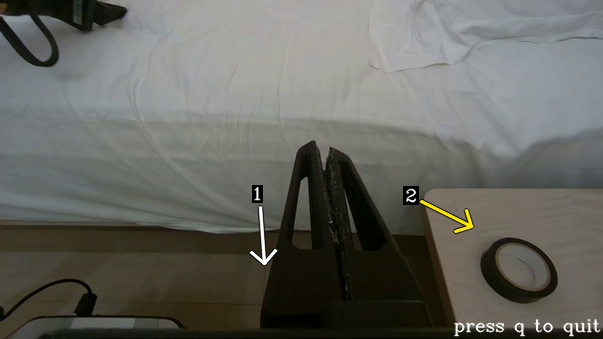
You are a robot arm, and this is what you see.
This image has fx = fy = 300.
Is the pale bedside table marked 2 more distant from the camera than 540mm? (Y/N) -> N
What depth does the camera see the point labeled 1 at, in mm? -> 833mm.
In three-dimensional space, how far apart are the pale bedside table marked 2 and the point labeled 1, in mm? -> I get 617mm.
